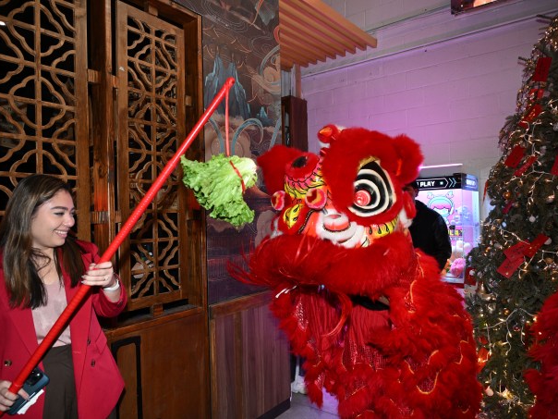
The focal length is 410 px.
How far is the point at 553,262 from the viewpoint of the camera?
7.46 ft

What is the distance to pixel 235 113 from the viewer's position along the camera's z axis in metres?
2.70

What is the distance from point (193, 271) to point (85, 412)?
1075mm

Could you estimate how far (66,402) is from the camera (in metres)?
1.45

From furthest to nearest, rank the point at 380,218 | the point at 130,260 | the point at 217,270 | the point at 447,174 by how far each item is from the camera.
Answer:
1. the point at 447,174
2. the point at 217,270
3. the point at 130,260
4. the point at 380,218

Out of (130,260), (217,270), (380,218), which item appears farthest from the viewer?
(217,270)

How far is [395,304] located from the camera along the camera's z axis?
137 centimetres

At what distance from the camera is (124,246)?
208 centimetres

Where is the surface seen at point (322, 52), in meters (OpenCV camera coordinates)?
(0.49, -1.75, 4.53)

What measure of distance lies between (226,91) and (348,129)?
44 cm

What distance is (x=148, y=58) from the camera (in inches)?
89.6

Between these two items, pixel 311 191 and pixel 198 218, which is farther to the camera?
pixel 198 218

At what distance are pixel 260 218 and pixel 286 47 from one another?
2.22m

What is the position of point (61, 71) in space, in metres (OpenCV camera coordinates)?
(-1.01, -0.64, 1.89)

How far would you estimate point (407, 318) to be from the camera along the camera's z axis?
1355mm

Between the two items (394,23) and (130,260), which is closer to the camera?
(130,260)

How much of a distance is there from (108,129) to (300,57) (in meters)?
3.14

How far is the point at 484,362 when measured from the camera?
8.12 feet

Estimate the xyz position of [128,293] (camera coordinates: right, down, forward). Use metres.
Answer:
(-0.77, 0.43, 2.09)

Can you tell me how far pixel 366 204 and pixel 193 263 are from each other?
55.1 inches

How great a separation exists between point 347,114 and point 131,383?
3.95m

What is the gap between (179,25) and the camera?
246 cm

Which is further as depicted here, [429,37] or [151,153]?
[429,37]
